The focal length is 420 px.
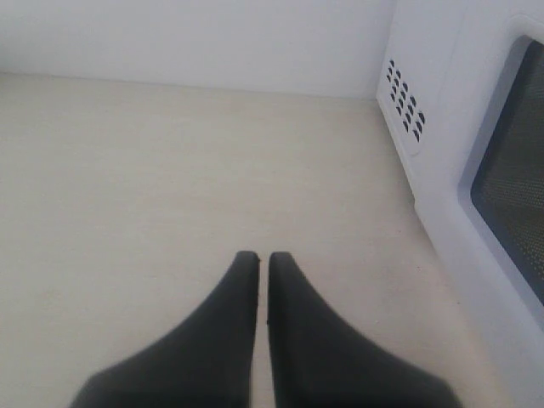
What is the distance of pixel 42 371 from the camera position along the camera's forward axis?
27.2cm

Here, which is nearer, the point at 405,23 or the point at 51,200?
the point at 51,200

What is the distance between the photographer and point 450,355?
29.1cm

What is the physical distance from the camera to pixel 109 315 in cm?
30.9

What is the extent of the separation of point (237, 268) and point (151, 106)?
550 mm

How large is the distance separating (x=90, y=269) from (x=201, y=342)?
0.31 m

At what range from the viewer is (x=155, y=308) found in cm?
31.5

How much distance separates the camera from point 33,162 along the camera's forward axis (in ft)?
1.56

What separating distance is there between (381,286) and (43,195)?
33.6cm

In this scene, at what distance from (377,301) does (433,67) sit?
0.23 meters

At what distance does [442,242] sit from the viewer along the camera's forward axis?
0.36m

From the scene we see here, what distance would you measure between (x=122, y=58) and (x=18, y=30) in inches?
6.14

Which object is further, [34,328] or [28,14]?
[28,14]

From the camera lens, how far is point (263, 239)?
0.38 m

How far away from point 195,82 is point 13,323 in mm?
445

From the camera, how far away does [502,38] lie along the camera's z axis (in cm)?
28.8

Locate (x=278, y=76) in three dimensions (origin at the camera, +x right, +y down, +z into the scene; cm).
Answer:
(1.2, -16.5, 64.0)

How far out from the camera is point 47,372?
0.891 ft

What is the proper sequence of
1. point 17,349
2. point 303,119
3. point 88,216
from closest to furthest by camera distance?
point 17,349, point 88,216, point 303,119

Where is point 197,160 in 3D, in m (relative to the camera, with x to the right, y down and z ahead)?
(-0.085, -0.029, 0.490)

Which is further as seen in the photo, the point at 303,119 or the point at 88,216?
the point at 303,119

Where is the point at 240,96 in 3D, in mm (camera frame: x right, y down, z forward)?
(-47, -137, 647)

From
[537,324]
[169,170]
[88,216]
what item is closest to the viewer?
[537,324]
